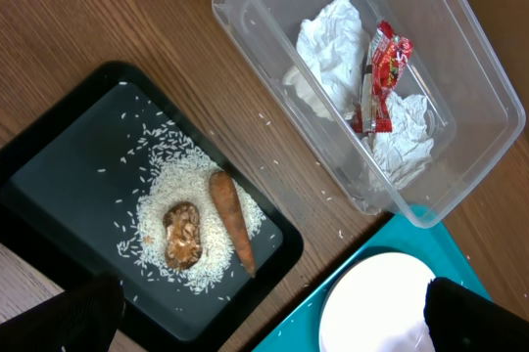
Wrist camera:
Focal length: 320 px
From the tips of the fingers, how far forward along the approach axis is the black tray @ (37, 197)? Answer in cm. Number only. 19
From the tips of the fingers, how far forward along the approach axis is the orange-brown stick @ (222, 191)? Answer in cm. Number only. 21
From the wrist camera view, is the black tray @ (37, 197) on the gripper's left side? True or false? True.
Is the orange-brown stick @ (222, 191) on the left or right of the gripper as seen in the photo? left
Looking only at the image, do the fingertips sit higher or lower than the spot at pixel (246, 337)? Higher.
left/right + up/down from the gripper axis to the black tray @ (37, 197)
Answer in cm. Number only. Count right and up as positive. [-22, -8]
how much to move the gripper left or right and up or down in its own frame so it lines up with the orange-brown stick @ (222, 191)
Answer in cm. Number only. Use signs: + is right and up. [-5, -8]
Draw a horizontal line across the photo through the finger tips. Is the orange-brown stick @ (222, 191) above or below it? Above.
